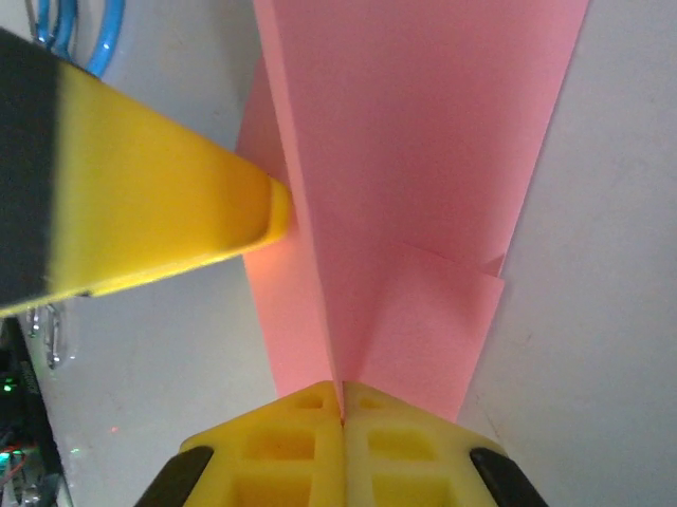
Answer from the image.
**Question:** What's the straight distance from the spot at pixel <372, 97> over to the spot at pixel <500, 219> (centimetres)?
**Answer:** Roughly 4.9 centimeters.

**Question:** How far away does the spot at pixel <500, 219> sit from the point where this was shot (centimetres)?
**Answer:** Roughly 8.9 centimeters.

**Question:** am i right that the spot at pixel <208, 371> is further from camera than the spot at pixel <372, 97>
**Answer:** Yes.

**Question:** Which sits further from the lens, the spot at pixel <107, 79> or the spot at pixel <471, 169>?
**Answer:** The spot at pixel <107, 79>.

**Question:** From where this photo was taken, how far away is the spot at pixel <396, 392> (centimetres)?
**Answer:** Roughly 10.5 centimeters.

